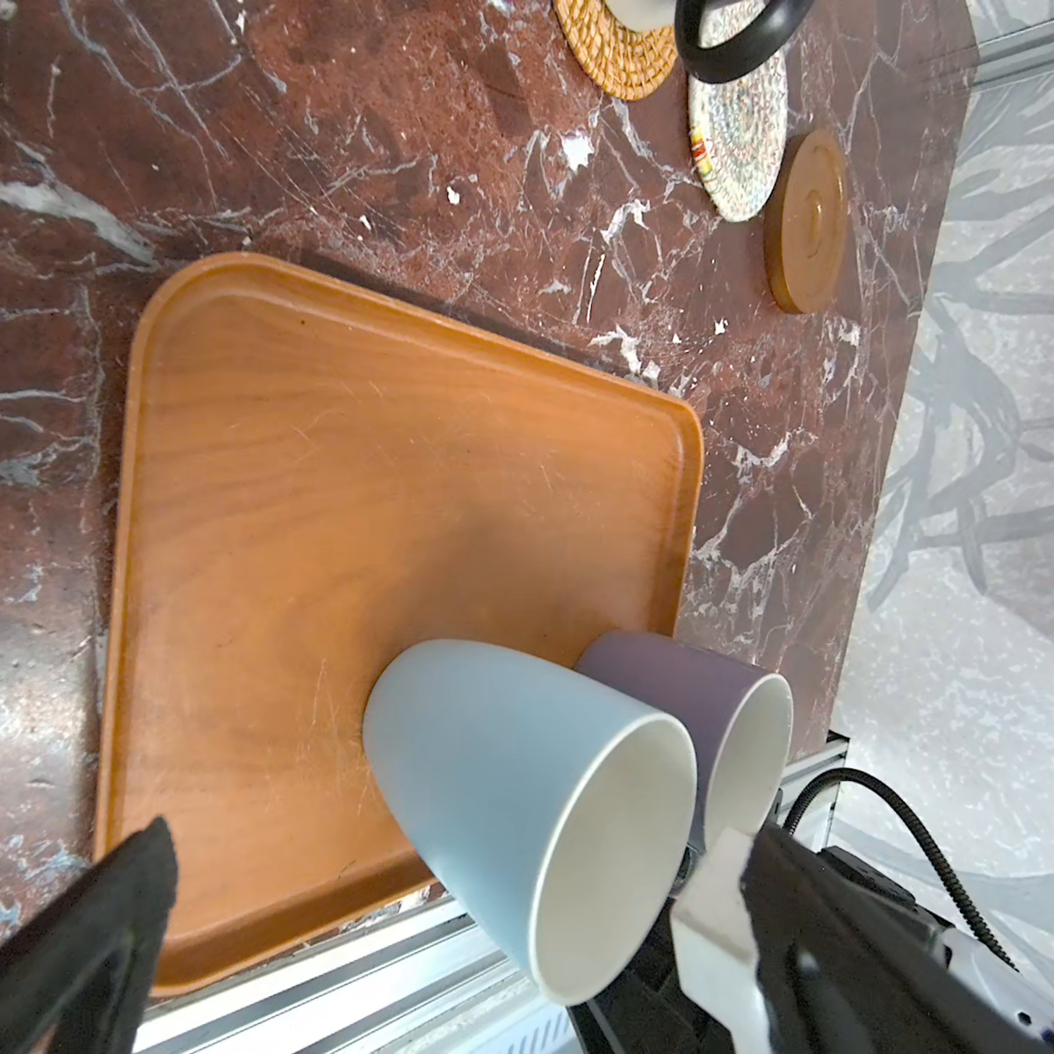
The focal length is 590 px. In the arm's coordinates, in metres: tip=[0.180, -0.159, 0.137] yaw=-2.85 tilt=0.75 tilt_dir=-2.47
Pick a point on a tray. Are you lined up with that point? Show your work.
Tray: at (347, 475)
Spot straight below the gripper: (190, 630)
Error right in the image ≈ 0.058 m
Error up in the image ≈ 0.041 m
Image right, in the arm's axes = (cos(yaw), sin(yaw)) = (cos(-2.85), sin(-2.85)) = (-0.958, -0.287)
Image up, in the arm's axes = (-sin(yaw), cos(yaw)) = (0.287, -0.958)
Move = error right × image right + error up × image up = 0.058 × (-0.958, -0.287) + 0.041 × (0.287, -0.958) = (-0.044, -0.056) m
Target = tip + move = (0.180, -0.159) + (-0.044, -0.056) = (0.136, -0.215) m
Length of the move = √((-0.044)² + (-0.056)²) = 0.071 m
Lined up (within 0.02 m)? 0.071 ≥ 0.02, so no
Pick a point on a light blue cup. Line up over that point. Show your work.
Light blue cup: at (520, 802)
Spot straight below the gripper: (190, 630)
Error right in the image ≈ 0.054 m
Error up in the image ≈ -0.034 m
Image right, in the arm's axes = (cos(yaw), sin(yaw)) = (cos(-2.85), sin(-2.85)) = (-0.958, -0.287)
Image up, in the arm's axes = (-sin(yaw), cos(yaw)) = (0.287, -0.958)
Move = error right × image right + error up × image up = 0.054 × (-0.958, -0.287) + (-0.034) × (0.287, -0.958) = (-0.061, 0.017) m
Target = tip + move = (0.180, -0.159) + (-0.061, 0.017) = (0.119, -0.142) m
Length of the move = √((-0.061)² + 0.017²) = 0.063 m
Lined up before the move (within 0.02 m)? 0.063 ≥ 0.02, so no
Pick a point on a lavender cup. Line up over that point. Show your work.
Lavender cup: at (685, 695)
Spot straight below the gripper: (190, 630)
Error right in the image ≈ 0.194 m
Error up in the image ≈ -0.060 m
Image right, in the arm's axes = (cos(yaw), sin(yaw)) = (cos(-2.85), sin(-2.85)) = (-0.958, -0.287)
Image up, in the arm's axes = (-sin(yaw), cos(yaw)) = (0.287, -0.958)
Move = error right × image right + error up × image up = 0.194 × (-0.958, -0.287) + (-0.060) × (0.287, -0.958) = (-0.203, 0.002) m
Target = tip + move = (0.180, -0.159) + (-0.203, 0.002) = (-0.023, -0.157) m
Length of the move = √((-0.203)² + 0.002²) = 0.203 m
Lined up before the move (within 0.02 m)? 0.203 ≥ 0.02, so no
